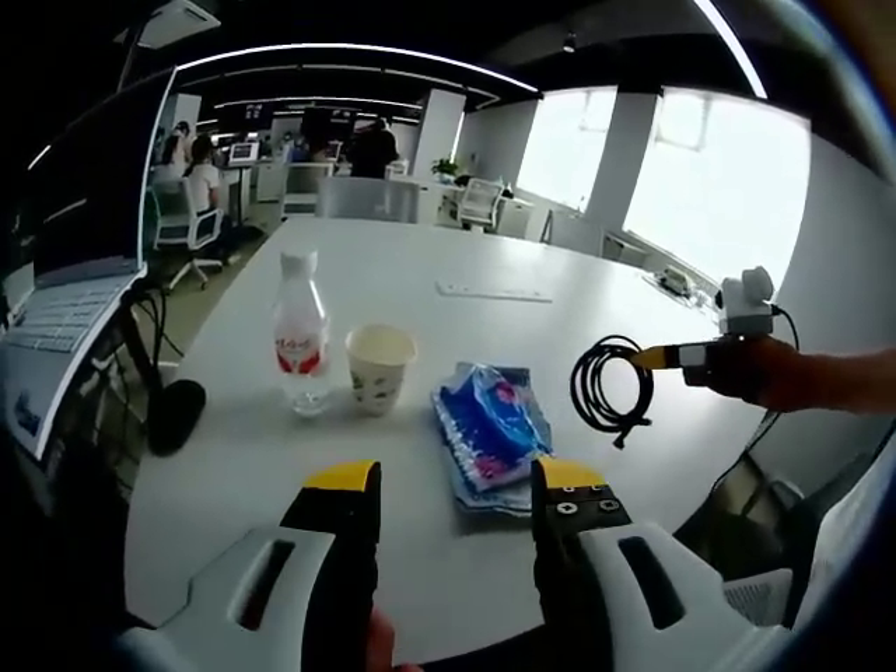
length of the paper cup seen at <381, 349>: 9.3 cm
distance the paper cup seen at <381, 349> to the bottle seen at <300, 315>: 10.9 cm
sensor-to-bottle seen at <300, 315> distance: 22.5 cm
